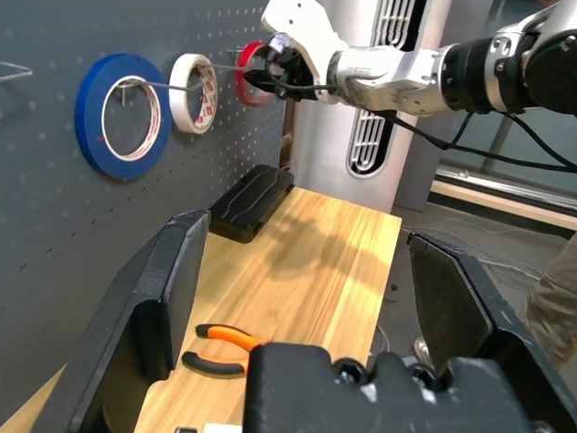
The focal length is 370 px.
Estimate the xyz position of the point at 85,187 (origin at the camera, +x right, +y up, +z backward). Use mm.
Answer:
(-177, 25, -317)

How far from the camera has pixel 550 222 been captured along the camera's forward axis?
68.22 inches

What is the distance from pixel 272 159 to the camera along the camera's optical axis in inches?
27.21

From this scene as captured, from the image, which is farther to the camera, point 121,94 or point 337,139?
point 337,139

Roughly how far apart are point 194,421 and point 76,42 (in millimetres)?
347

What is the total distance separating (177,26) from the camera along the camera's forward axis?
38.6 cm

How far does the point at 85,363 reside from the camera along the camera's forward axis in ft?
0.212

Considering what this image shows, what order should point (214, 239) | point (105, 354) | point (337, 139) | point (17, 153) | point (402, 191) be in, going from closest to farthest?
point (105, 354) → point (17, 153) → point (214, 239) → point (337, 139) → point (402, 191)

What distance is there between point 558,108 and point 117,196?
38.8 centimetres

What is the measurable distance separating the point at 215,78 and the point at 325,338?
1.109 feet

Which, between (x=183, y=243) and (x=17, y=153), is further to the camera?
(x=17, y=153)

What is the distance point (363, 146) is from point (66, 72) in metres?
0.793

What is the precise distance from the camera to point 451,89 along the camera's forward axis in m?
0.336

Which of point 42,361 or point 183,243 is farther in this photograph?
point 42,361

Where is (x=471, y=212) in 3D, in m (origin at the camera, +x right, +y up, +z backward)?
(0.945, 0.019, -1.878)

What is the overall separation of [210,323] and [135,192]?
0.181 meters

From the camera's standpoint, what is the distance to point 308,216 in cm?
63.2

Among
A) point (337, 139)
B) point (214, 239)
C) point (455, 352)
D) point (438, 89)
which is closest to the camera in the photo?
point (455, 352)

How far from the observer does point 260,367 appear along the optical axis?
6.0cm

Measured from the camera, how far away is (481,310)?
3.31 inches

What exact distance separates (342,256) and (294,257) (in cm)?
7.3

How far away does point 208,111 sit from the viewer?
1.459 feet

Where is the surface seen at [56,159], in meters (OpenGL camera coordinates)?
(-0.183, 0.045, -0.287)
